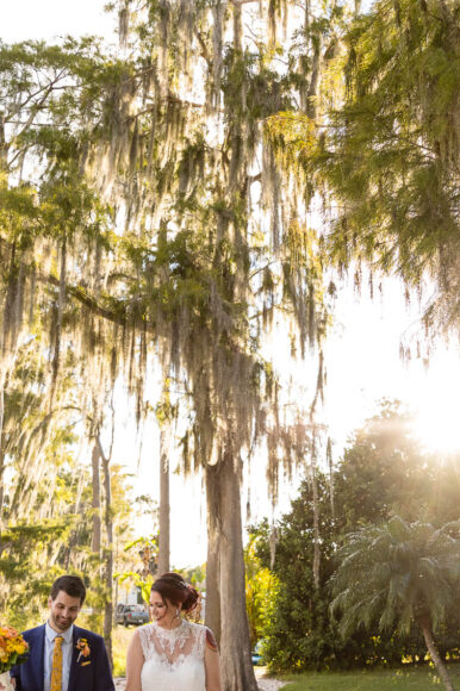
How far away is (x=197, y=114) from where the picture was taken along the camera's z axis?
40.2ft

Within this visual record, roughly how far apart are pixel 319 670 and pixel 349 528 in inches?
138

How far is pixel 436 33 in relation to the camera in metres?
4.37

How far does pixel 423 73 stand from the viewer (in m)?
4.24

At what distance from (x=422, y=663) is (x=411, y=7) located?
53.8 ft

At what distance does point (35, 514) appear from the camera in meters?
19.6

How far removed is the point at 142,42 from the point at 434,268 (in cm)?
925

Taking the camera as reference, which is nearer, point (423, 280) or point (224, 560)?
point (423, 280)

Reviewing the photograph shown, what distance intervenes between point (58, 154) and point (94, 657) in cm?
1052

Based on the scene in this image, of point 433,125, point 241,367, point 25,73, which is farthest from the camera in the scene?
point 25,73

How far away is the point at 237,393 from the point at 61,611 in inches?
301

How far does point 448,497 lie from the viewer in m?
17.2

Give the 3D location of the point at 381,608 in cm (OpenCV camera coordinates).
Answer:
(218, 377, 1020)

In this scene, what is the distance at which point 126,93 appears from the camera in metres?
11.9

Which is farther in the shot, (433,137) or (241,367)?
(241,367)

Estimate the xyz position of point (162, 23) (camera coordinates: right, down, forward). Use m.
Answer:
(-1.01, -4.68, 11.39)

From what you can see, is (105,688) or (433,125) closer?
(105,688)

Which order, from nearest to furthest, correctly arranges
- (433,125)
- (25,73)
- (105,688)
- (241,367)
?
(105,688) < (433,125) < (241,367) < (25,73)

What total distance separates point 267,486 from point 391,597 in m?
2.45

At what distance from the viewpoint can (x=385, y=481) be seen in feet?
60.0

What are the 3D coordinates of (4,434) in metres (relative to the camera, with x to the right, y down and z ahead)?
(-5.18, 2.04, 16.44)

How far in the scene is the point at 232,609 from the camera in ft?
37.1

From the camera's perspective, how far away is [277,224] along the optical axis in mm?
10690
